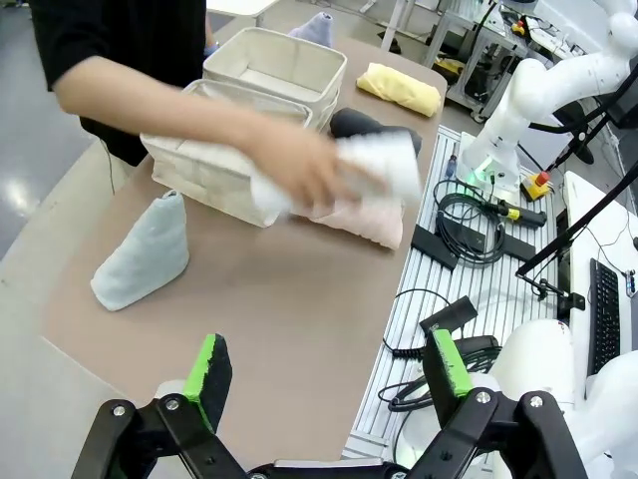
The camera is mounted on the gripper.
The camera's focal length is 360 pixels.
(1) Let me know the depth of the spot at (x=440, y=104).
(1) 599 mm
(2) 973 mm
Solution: (2) 973 mm
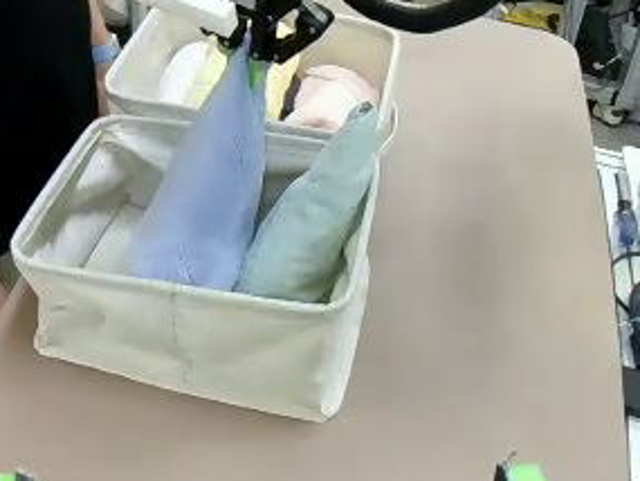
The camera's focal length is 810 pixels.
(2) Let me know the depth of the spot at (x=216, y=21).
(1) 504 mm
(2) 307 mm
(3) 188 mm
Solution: (1) 504 mm
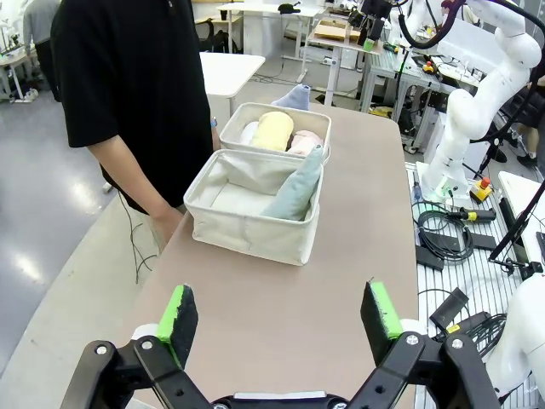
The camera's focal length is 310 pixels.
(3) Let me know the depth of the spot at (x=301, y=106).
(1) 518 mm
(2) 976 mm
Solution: (2) 976 mm
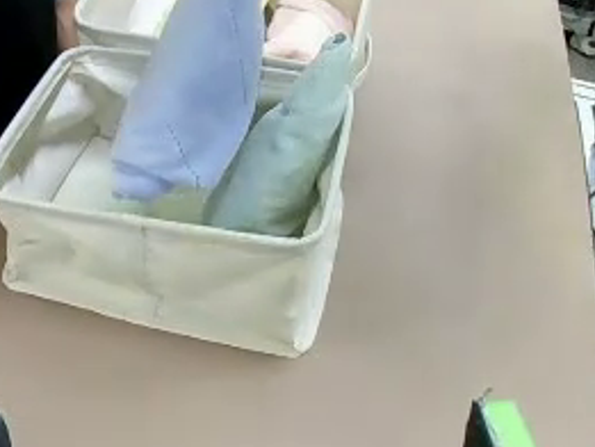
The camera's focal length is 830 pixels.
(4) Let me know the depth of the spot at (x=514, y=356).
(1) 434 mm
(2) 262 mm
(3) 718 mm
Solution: (3) 718 mm
